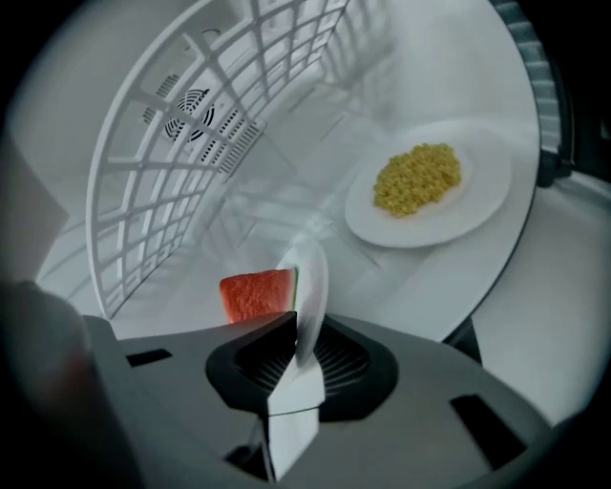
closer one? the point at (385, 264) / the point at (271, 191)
the point at (385, 264)
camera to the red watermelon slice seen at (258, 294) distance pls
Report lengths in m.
0.120 m
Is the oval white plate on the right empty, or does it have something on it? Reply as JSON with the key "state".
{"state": "has something on it"}
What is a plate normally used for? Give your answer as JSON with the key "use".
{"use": "holding and serving food"}
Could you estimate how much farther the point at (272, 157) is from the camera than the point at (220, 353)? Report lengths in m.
0.135 m
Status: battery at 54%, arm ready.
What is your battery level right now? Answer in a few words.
54%
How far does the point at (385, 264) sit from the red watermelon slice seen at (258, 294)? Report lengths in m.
0.106 m
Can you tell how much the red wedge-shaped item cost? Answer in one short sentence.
No, I can't tell its price from the photo.
